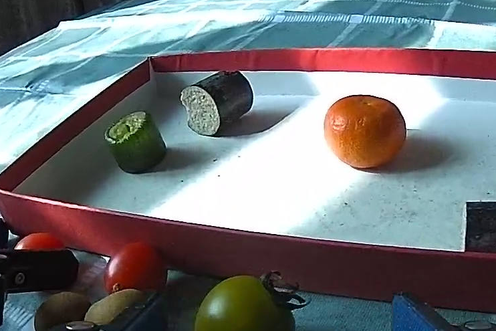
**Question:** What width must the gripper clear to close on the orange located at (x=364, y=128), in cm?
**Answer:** 4.3 cm

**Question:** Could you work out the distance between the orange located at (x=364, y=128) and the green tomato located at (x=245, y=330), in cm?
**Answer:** 14.4 cm

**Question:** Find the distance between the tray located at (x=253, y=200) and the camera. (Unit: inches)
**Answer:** 10.1 in

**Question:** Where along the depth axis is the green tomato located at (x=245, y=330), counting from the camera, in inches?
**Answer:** 5.3 in

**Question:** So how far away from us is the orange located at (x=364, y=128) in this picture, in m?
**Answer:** 0.250 m

